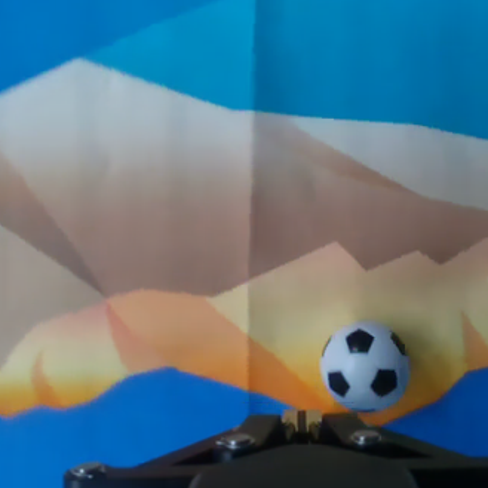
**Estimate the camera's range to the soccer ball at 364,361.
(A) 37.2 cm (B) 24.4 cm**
B

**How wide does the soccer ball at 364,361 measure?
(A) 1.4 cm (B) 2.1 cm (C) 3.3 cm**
C

